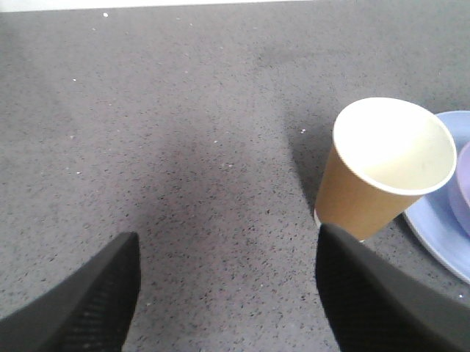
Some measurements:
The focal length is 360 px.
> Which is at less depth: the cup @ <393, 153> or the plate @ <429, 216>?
The cup is closest.
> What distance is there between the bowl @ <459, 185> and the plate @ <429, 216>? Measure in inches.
Just about 1.8in.
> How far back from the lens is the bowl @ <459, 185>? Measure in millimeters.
It's about 331mm away.
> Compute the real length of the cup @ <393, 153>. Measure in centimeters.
around 11.6cm
